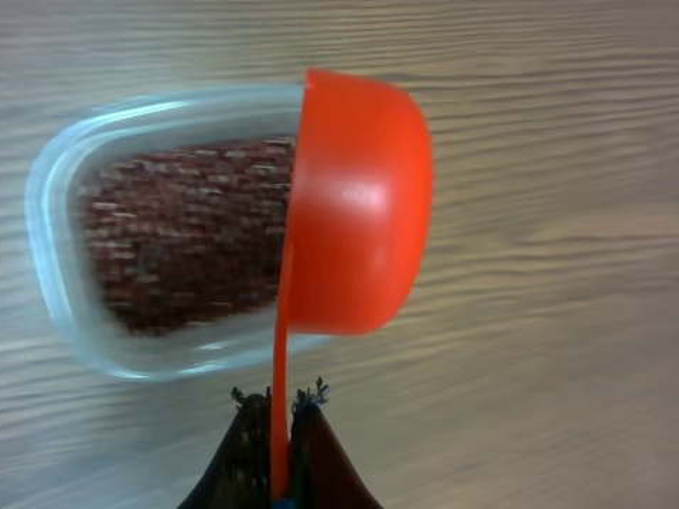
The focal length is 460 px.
Operator: What is the depth value of point x=436, y=146 (cm)? Digits only.
Robot: 31.9
Operator: distance from camera to point x=467, y=273 (cm)? Digits only.
Robot: 33.4
Operator: Tell me the distance between the camera and point x=355, y=44. [cm] Digits only.
Robot: 29.0
Operator: Could you check if point x=232, y=197 is closer to the camera than 40 centimeters? True or false?
Robot: True.
Operator: What is the depth value of point x=88, y=229 (cm)? Digits only.
Robot: 20.5
